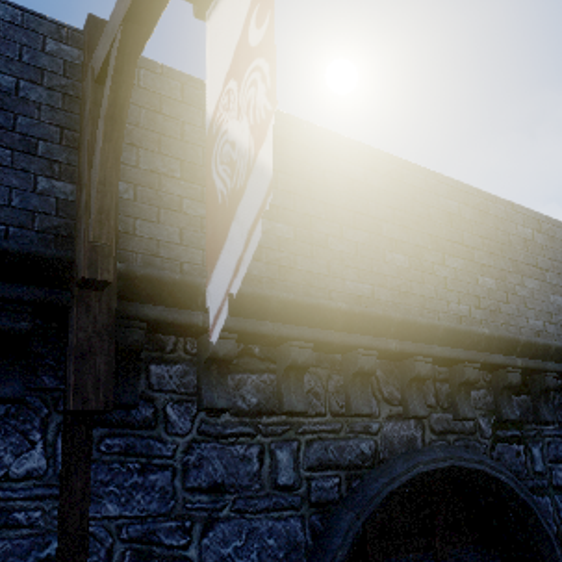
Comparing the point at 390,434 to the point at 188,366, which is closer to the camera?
the point at 188,366

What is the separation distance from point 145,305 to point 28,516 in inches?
87.9

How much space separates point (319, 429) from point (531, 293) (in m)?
4.75

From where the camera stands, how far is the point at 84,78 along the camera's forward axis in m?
6.61

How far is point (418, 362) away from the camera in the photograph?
8049 mm

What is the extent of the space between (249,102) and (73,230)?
263 centimetres

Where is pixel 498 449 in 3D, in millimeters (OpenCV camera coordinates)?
(3464, 2699, 8783)

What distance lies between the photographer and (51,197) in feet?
20.2

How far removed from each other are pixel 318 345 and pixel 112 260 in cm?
273

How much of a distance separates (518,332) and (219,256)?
651cm

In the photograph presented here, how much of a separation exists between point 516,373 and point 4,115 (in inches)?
295

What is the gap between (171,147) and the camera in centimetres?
705

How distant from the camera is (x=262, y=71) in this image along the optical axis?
13.7ft

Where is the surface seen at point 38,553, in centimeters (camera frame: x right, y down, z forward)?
(-214, 248, 546)

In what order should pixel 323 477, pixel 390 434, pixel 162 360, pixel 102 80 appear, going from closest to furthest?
pixel 102 80 → pixel 162 360 → pixel 323 477 → pixel 390 434

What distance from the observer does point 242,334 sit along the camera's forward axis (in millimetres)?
6841

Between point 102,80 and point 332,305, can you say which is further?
point 332,305

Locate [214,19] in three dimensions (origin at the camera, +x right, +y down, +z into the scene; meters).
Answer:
(-0.46, -1.99, 5.14)

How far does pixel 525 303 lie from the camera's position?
31.2 ft

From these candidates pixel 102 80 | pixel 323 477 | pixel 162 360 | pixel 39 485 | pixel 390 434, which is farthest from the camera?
pixel 390 434

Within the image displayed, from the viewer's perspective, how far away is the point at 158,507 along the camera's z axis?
6103 millimetres

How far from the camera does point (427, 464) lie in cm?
769

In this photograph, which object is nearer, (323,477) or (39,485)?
(39,485)
